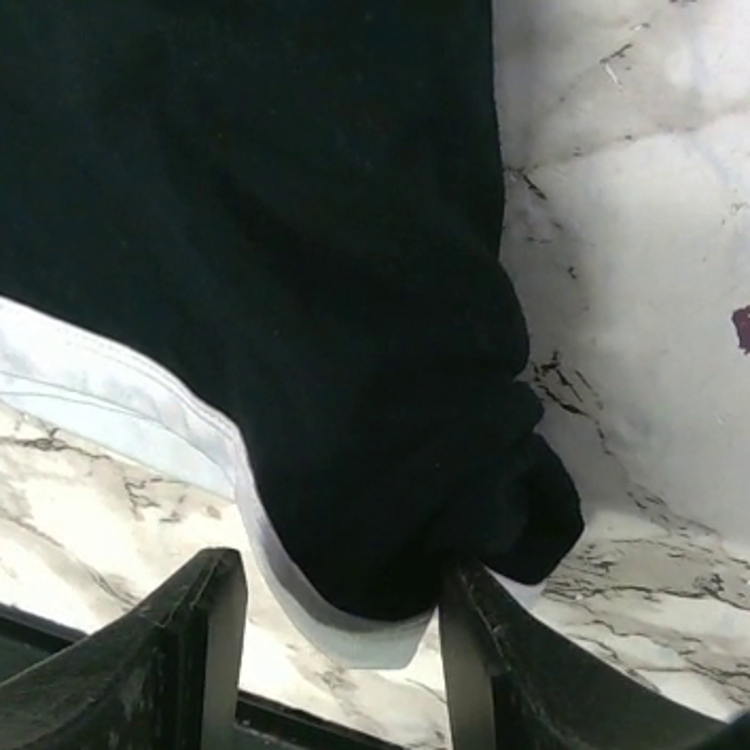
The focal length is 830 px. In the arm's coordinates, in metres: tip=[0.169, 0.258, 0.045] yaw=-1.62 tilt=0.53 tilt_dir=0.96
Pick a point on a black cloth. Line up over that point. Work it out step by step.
Black cloth: at (212, 157)
Going straight down, the gripper lands at: (340, 570)
Error right in the image ~ -0.018 m
Error up in the image ~ 0.071 m
Image right, in the arm's axes = (cos(yaw), sin(yaw)) = (cos(-1.62), sin(-1.62)) = (-0.049, -0.999)
Image up, in the arm's axes = (-sin(yaw), cos(yaw)) = (0.999, -0.049)
Move = error right * image right + error up * image up = -0.018 * (-0.049, -0.999) + 0.071 * (0.999, -0.049) = (0.072, 0.015) m
Goal = tip + move = (0.169, 0.258) + (0.072, 0.015) = (0.241, 0.273) m
Distance to move = sqrt(0.072**2 + 0.015**2) = 0.074 m
Already lined up (within 0.02 m)? 0.074 >= 0.02, so no
